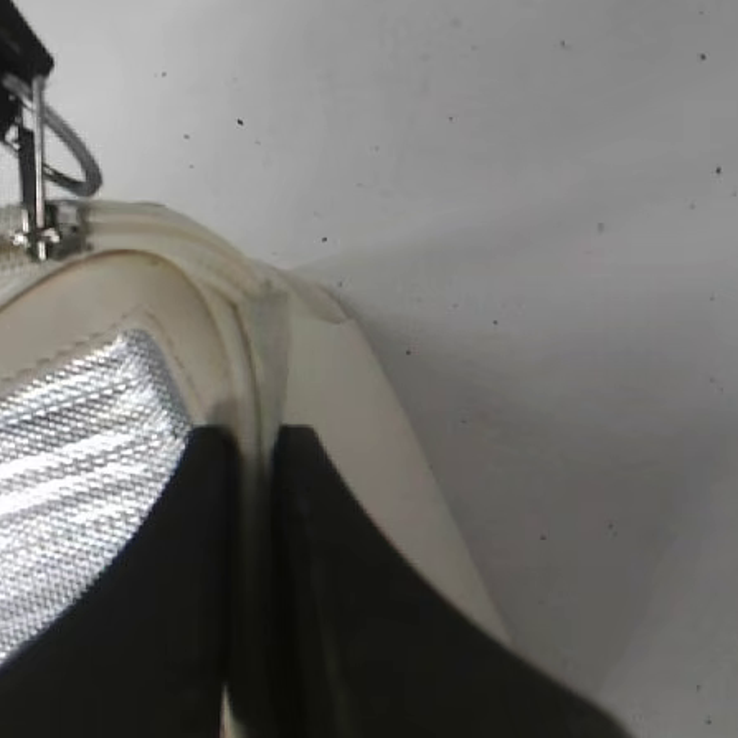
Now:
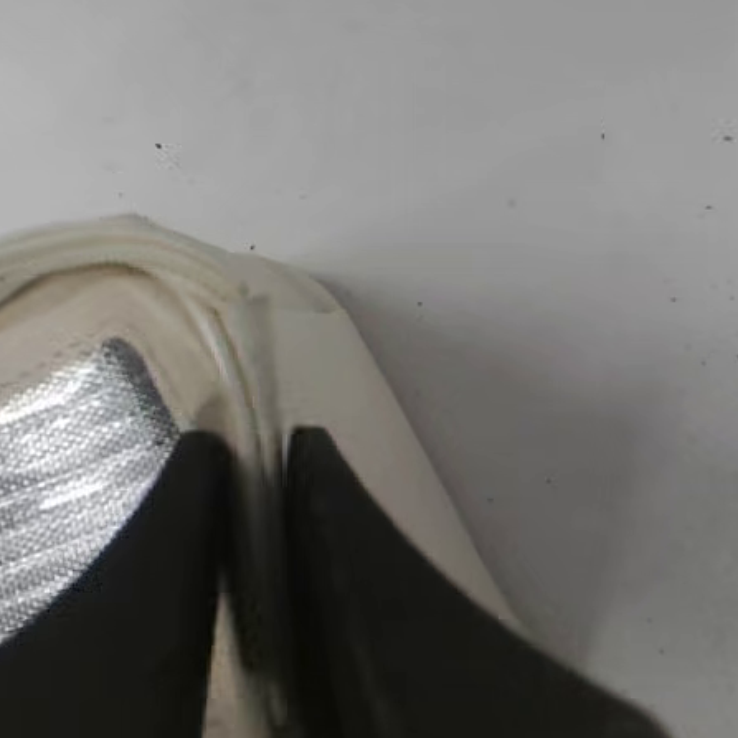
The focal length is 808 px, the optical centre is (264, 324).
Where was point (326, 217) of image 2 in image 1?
[397, 219]
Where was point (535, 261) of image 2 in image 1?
[618, 295]
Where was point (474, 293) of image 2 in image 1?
[547, 320]
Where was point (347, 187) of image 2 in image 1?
[425, 190]
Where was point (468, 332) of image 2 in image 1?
[534, 361]
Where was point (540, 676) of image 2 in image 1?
on the gripper
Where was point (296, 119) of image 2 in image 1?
[380, 112]
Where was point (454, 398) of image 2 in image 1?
[510, 429]
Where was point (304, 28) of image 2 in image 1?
[402, 17]
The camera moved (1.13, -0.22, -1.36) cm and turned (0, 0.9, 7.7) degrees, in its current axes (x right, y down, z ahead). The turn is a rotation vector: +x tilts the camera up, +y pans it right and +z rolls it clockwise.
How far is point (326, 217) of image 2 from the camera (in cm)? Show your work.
Same point in image 1: (397, 219)
Lens distortion: small
Without the rotation = (397, 219) rotated by (0, -0.9, -7.7) degrees = (369, 203)
Parallax in x = 369 - 326 = 43 px
Pixels from centre = 369 - 264 = 105 px
Depth = (focal length × move right - pixels from centre × move ahead) / parallax = (808 × 1.13 - 105 × (-1.36)) / 43 = (913.04 - (-142.8)) / 43 = 1055.84 / 43 = 24.6 cm
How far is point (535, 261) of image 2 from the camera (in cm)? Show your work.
Same point in image 1: (618, 295)
Lens distortion: small
Without the rotation = (618, 295) rotated by (0, -0.9, -7.7) degrees = (596, 249)
Parallax in x = 596 - 535 = 61 px
Pixels from centre = 596 - 264 = 332 px
Depth = (focal length × move right - pixels from centre × move ahead) / parallax = (808 × 1.13 - 332 × (-1.36)) / 61 = (913.04 - (-451.52)) / 61 = 1364.56 / 61 = 22.4 cm
